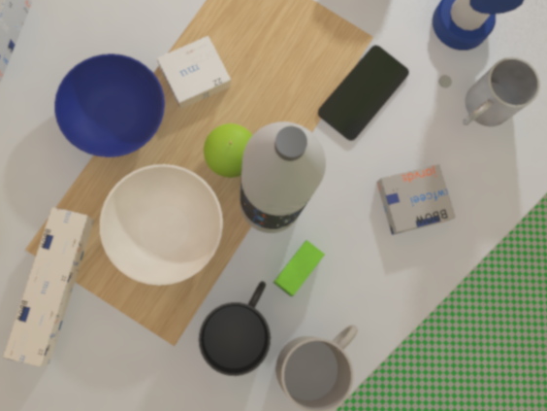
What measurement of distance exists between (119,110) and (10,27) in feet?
0.612

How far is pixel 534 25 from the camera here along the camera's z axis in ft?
3.161

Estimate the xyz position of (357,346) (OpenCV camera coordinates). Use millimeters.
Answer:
(115, 192, 859)

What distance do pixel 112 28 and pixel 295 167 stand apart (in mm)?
460

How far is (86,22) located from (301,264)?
472 millimetres

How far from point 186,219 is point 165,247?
48 mm

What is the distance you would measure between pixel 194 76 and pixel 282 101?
13.2 centimetres

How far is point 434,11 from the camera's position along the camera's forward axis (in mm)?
941

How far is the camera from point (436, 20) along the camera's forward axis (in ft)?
3.042

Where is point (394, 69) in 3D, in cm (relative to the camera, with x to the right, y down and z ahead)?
(17.9, -20.2, 92.4)

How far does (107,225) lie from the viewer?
0.823m

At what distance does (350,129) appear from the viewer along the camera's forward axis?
2.964ft

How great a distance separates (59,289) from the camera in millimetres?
805

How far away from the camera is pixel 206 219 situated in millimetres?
856

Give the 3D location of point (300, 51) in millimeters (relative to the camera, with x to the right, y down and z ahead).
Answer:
(40, -228, 928)

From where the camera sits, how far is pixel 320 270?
0.874m

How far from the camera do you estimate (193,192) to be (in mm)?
857
